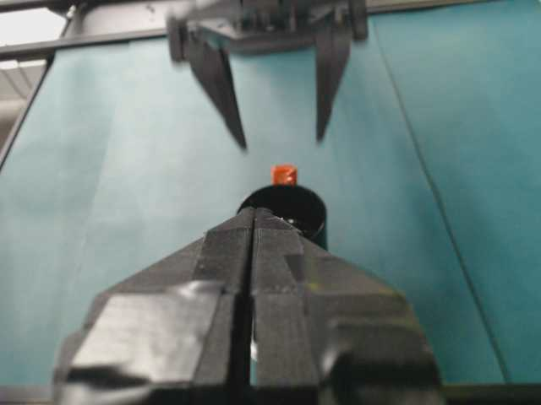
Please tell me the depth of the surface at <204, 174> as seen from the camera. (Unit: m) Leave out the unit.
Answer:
0.560
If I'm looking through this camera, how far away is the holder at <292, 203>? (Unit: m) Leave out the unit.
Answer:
0.447
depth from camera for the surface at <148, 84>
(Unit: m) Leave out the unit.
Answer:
0.704
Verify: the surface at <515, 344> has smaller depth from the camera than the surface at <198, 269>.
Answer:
No.
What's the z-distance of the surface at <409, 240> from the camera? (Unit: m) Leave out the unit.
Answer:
0.469
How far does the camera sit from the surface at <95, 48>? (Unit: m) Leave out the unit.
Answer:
0.796
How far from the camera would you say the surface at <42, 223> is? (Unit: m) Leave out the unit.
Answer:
0.528
